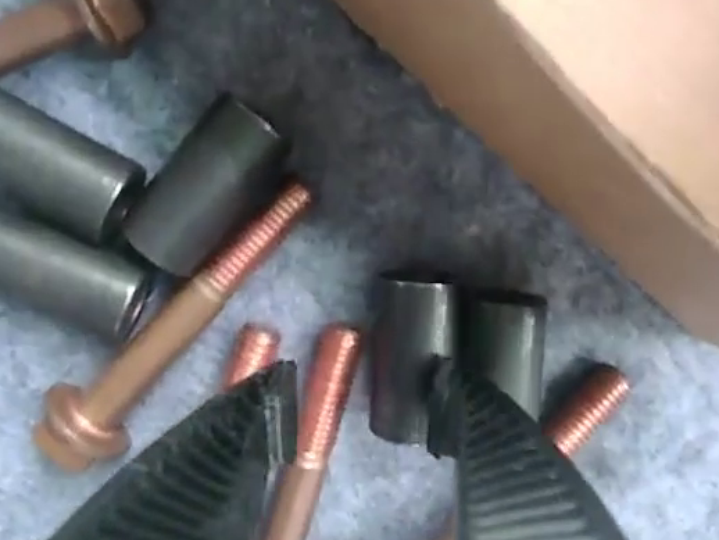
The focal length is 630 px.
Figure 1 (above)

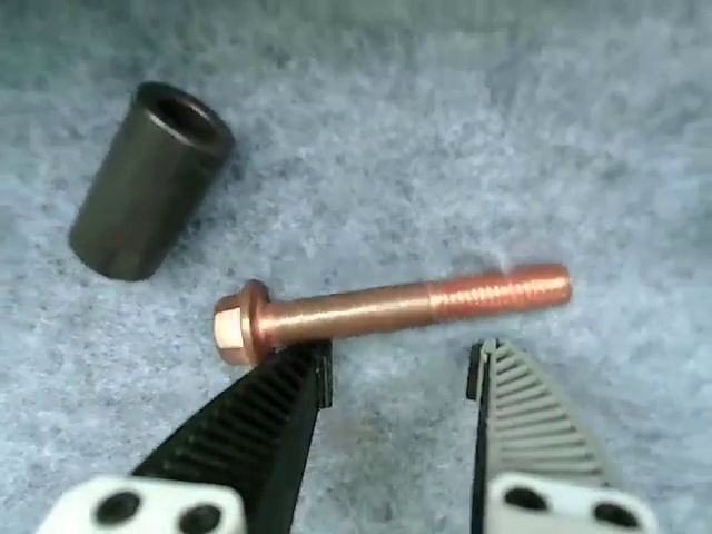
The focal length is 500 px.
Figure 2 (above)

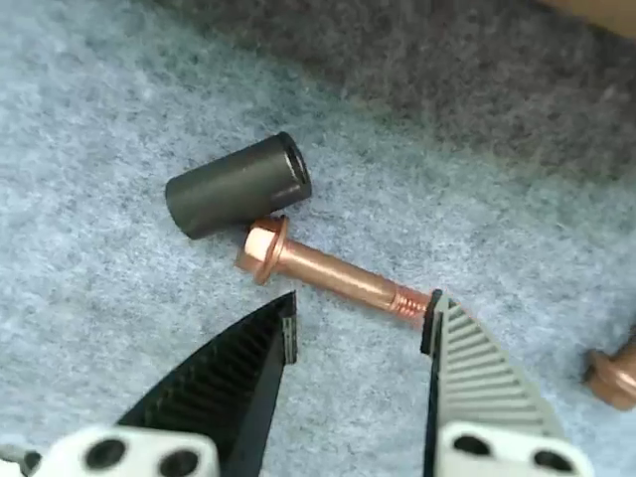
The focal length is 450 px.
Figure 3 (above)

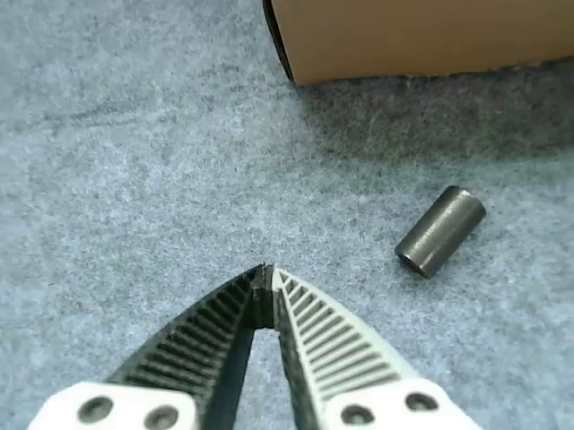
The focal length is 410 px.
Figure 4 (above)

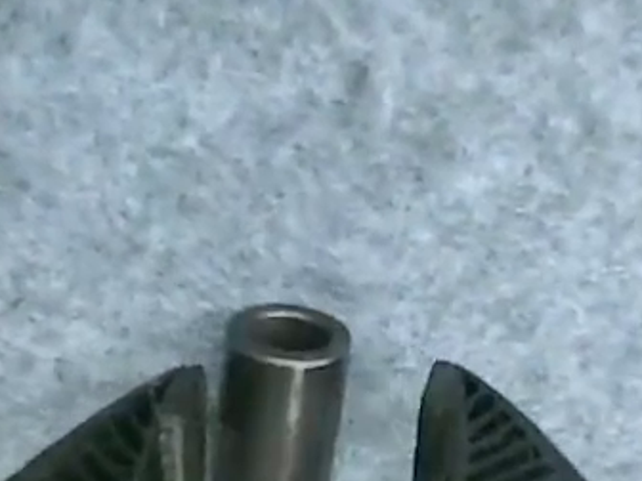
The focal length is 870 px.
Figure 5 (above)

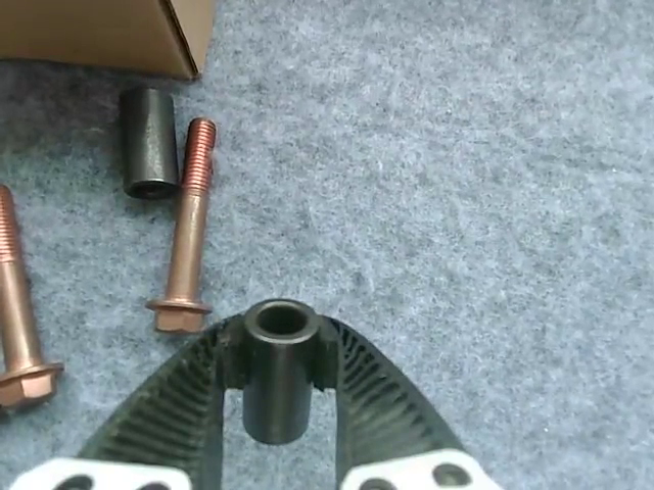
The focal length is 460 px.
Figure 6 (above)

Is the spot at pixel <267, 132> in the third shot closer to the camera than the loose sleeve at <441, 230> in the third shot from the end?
yes
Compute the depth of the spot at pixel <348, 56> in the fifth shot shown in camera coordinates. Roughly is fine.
115 mm
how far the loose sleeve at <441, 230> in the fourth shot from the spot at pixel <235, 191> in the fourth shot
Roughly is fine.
82 mm
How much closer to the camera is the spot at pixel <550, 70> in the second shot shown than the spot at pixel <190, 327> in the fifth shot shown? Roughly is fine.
31 mm
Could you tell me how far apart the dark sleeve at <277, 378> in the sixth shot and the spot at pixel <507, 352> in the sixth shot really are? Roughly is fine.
88 mm
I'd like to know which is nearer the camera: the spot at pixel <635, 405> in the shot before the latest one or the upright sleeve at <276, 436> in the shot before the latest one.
the upright sleeve at <276, 436> in the shot before the latest one
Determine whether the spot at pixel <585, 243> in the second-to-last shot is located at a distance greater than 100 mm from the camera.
yes
